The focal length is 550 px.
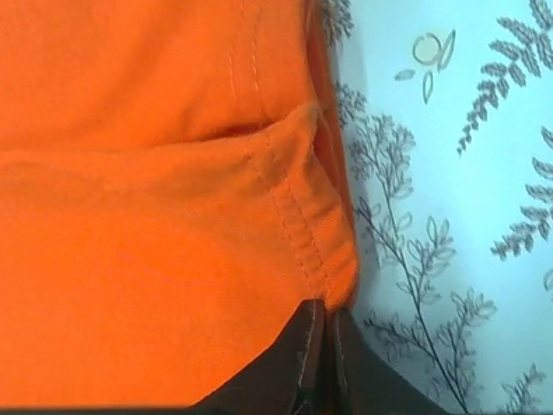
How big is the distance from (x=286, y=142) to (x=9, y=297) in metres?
0.10

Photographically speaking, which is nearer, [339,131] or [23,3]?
[339,131]

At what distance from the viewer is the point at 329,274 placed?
5.71 inches

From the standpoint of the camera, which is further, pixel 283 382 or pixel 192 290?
pixel 192 290

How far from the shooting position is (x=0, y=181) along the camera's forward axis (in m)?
0.17

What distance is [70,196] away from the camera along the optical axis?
0.17 metres

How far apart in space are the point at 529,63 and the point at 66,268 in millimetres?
143

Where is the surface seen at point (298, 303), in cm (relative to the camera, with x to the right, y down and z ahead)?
(0.6, 2.6, 14.8)

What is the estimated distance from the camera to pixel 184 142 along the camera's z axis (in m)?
0.16

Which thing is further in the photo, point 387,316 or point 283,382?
point 387,316

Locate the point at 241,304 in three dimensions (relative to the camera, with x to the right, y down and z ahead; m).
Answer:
(-0.010, 0.027, 0.155)

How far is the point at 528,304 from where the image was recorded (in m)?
0.14

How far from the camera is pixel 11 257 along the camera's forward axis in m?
0.18

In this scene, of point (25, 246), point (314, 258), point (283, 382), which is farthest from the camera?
point (25, 246)

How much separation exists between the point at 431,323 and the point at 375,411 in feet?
0.25

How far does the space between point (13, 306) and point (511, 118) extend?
15.8 centimetres

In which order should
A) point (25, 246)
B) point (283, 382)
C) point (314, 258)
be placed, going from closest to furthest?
point (283, 382) → point (314, 258) → point (25, 246)

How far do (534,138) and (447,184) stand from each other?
0.081 ft

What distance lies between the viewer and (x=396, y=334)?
0.15 m

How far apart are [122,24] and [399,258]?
103 millimetres

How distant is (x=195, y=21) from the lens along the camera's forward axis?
6.21 inches

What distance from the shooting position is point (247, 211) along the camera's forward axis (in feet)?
0.49

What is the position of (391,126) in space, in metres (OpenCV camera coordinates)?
(0.031, -0.021, 0.147)
